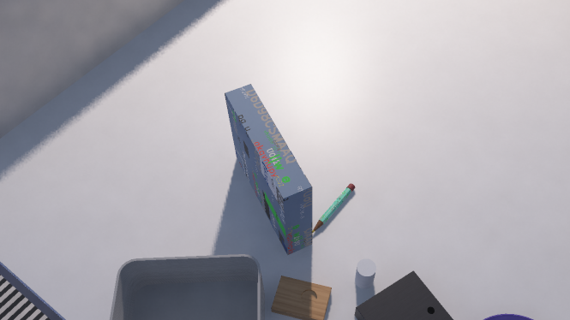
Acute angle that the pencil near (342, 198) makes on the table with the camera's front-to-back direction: 42°
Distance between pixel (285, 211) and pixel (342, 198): 6.2in
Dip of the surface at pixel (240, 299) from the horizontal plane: 0°
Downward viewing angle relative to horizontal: 54°
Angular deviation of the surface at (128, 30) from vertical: 0°
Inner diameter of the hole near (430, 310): 0.4in
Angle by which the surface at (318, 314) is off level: 1°
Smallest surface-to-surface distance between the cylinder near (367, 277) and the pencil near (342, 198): 3.3in
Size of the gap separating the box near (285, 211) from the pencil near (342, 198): 0.2in
